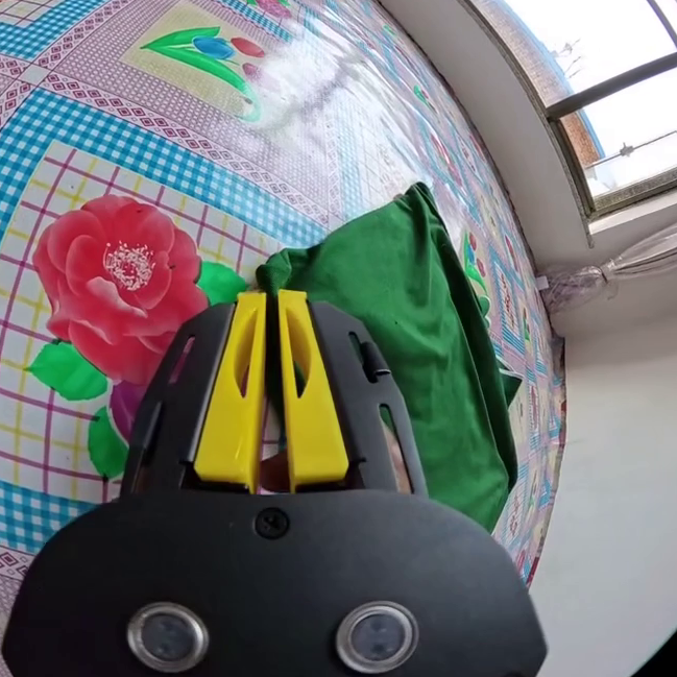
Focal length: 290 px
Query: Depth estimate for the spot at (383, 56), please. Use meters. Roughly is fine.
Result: The spot at (383, 56) sits about 0.64 meters away.
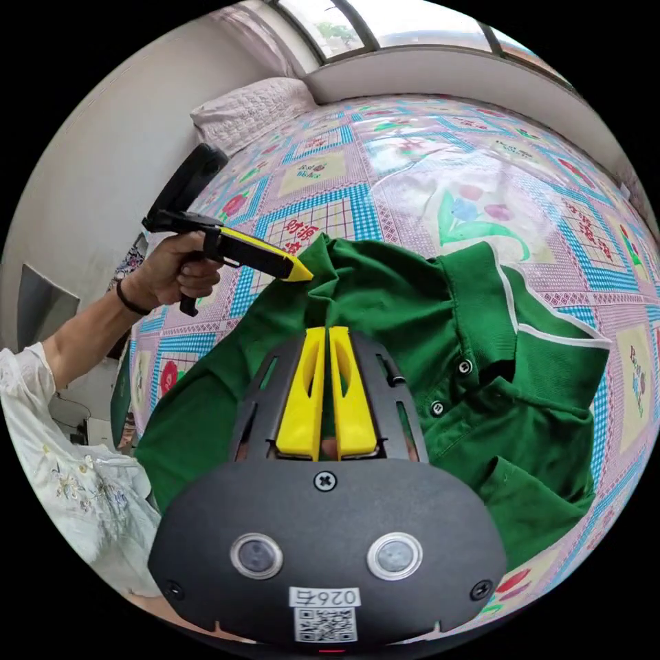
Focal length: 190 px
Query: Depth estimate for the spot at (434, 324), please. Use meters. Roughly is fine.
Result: The spot at (434, 324) sits about 0.19 meters away.
